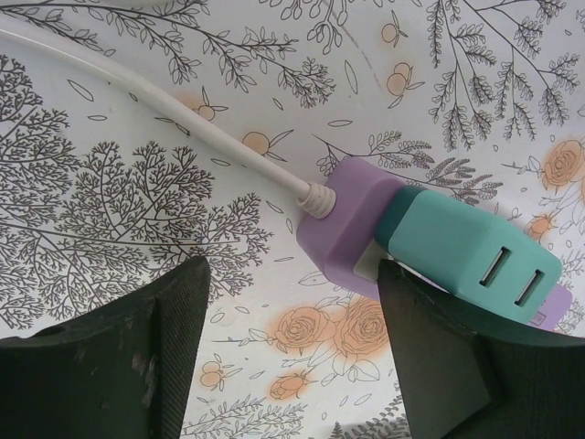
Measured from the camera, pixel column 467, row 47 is 15.6 centimetres away.
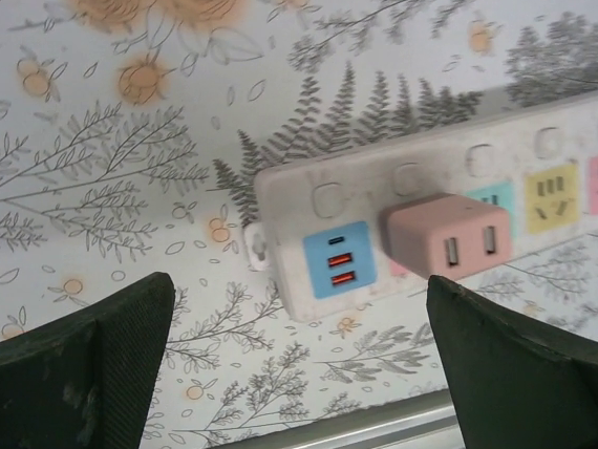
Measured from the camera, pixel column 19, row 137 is 18.8 centimetres away.
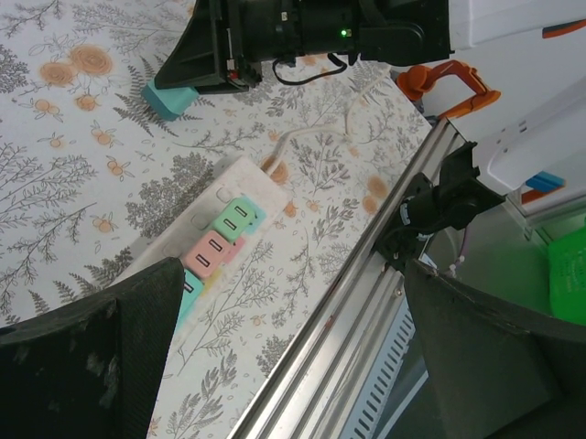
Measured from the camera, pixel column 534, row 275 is 70.1 centimetres away.
